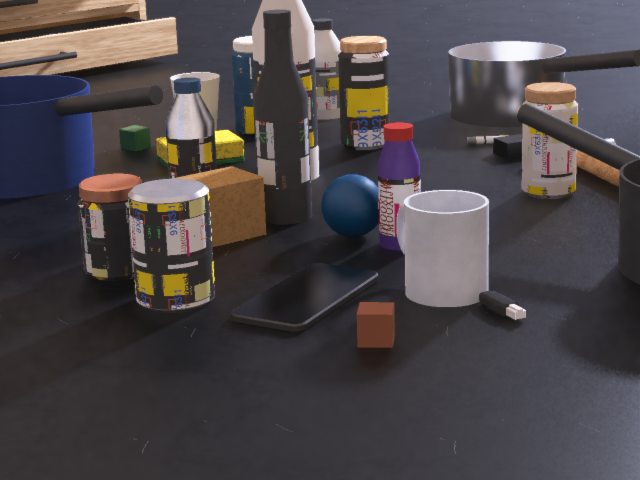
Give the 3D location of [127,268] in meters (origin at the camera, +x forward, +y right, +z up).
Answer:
(1.311, -0.189, -0.028)

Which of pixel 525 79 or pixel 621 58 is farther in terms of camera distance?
pixel 525 79

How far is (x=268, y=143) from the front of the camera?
4.780ft

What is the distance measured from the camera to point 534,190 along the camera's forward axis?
153.9cm

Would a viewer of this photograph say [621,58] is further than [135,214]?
Yes

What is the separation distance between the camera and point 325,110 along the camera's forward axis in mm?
1982

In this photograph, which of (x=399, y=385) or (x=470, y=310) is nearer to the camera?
(x=399, y=385)

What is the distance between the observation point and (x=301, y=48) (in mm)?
1601

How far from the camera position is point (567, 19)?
9.323ft

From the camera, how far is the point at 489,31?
272.3 centimetres

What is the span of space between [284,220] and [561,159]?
12.79 inches

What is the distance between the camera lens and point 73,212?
1.556m

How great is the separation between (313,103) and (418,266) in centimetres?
47.1

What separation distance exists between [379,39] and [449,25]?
1079mm

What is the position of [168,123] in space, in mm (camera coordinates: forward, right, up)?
(1497, -170, 131)

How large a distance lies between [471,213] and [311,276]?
0.180m

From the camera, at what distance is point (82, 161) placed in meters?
1.673

